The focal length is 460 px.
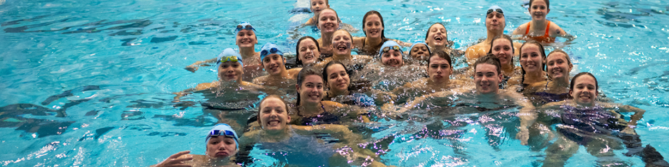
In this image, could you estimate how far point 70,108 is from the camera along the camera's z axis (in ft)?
19.8

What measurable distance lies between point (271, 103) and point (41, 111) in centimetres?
352

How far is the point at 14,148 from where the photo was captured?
502 centimetres

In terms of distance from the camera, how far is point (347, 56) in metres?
7.12

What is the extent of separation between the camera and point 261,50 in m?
6.71

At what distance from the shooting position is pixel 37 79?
730cm

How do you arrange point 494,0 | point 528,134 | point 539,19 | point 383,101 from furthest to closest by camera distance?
point 494,0 → point 539,19 → point 383,101 → point 528,134

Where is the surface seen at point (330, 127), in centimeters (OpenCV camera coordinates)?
(-5, 48, 496)

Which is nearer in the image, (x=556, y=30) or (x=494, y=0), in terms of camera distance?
(x=556, y=30)

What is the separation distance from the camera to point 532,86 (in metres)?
5.92

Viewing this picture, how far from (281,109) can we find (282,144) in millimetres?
384

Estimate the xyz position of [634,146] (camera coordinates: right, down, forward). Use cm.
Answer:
(298, 63, 453)

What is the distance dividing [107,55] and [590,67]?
28.6ft

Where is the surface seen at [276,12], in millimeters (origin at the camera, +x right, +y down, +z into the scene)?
(-1569, -1933, 12383)

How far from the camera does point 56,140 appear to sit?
17.0ft

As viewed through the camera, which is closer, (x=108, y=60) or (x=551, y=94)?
(x=551, y=94)

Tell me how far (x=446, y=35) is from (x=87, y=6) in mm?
10544

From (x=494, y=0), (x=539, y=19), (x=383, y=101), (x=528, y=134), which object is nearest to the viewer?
(x=528, y=134)

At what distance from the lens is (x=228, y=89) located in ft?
20.4

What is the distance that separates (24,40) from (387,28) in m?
7.92

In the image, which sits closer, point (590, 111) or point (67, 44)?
point (590, 111)

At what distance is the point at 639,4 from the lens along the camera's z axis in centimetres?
1224

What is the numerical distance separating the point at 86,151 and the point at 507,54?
550cm
